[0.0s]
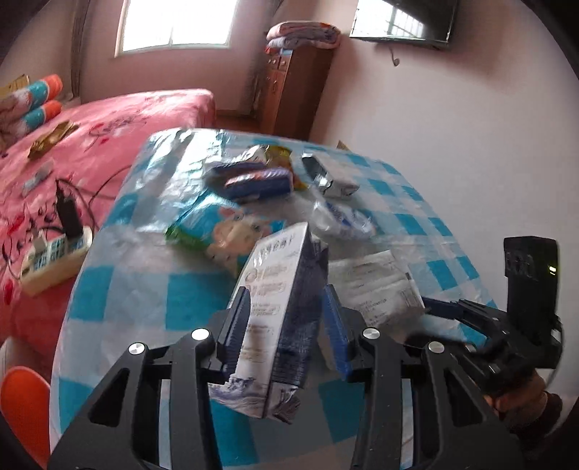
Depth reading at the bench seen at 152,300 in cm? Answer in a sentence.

The camera is separated from the bench seen at 152,300 by 15.8 cm.

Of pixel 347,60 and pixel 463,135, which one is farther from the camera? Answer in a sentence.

Comparing how far pixel 463,135 and pixel 347,60 are from the camera, the farther is pixel 347,60.

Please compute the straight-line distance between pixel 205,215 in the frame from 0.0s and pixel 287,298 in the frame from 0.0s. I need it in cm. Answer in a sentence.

Between pixel 205,215 in the frame from 0.0s and pixel 287,298 in the frame from 0.0s, the distance is 13.2 cm.

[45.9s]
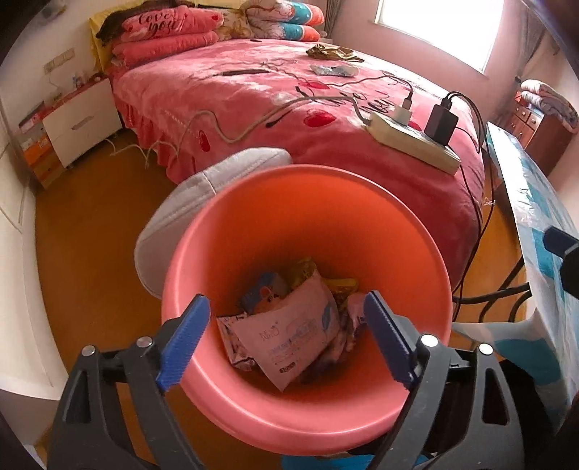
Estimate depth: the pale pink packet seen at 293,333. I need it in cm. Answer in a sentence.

The camera is separated from the pale pink packet seen at 293,333 by 22.2 cm.

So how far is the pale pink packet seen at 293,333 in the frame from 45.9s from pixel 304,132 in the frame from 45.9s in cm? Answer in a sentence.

Between the pale pink packet seen at 293,333 in the frame from 45.9s and pixel 304,132 in the frame from 45.9s, the distance is 28.3 cm.

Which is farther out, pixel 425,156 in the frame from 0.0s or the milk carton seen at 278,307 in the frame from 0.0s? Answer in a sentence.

Between the milk carton seen at 278,307 in the frame from 0.0s and pixel 425,156 in the frame from 0.0s, the one that lies farther from the camera is pixel 425,156 in the frame from 0.0s.

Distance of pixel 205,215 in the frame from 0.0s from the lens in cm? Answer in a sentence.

Pixel 205,215 in the frame from 0.0s sits 20.6 cm from the camera.

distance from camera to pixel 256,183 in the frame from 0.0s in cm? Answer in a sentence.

The range from the camera to pixel 256,183 in the frame from 0.0s is 23.4 cm.

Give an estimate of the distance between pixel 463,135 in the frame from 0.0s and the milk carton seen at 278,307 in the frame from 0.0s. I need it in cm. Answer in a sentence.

The actual distance between pixel 463,135 in the frame from 0.0s and the milk carton seen at 278,307 in the frame from 0.0s is close to 79.5 cm.

